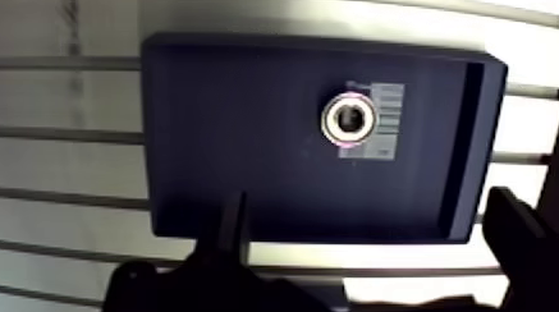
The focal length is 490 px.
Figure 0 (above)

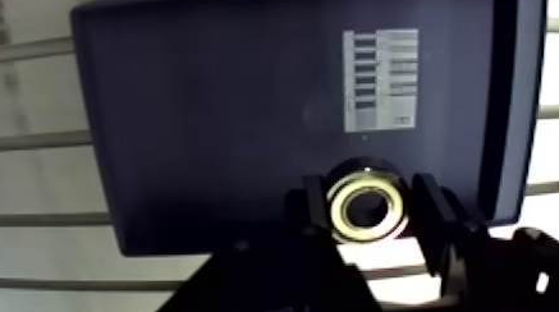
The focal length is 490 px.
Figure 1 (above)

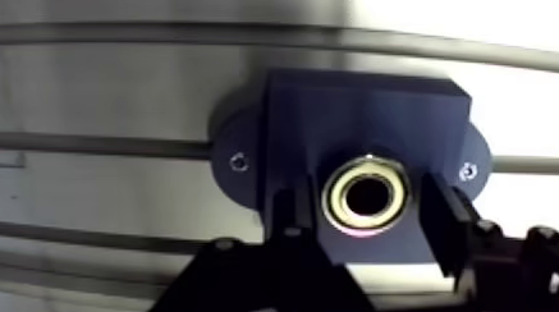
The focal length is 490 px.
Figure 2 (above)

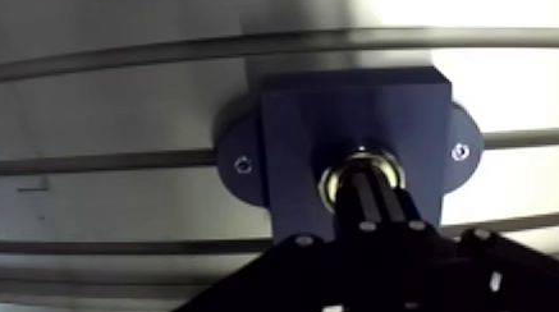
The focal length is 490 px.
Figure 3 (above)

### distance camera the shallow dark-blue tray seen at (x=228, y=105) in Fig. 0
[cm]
~29.5 cm

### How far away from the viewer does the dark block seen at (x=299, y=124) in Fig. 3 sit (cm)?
~18.8 cm

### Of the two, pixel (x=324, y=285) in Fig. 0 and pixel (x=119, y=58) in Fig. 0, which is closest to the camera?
Pixel (x=119, y=58) in Fig. 0

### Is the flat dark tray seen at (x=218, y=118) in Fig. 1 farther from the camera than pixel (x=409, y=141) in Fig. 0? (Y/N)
N

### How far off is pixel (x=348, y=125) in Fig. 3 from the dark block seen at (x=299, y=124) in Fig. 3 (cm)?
~1.9 cm

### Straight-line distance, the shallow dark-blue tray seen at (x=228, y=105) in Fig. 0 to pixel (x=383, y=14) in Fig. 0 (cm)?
~10.8 cm

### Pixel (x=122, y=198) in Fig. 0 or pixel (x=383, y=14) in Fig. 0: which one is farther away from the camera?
Pixel (x=122, y=198) in Fig. 0

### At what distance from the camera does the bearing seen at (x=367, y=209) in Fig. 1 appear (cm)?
~18.4 cm

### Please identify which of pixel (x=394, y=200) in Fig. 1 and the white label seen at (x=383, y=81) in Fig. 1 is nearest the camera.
Pixel (x=394, y=200) in Fig. 1

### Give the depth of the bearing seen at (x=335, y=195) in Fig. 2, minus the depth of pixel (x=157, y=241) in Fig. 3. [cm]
-6.9 cm

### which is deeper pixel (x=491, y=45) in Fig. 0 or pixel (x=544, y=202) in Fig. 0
Pixel (x=544, y=202) in Fig. 0

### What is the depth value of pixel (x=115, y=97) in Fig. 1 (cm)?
~22.4 cm

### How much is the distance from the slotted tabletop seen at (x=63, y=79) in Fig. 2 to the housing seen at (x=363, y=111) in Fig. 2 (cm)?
~12.3 cm

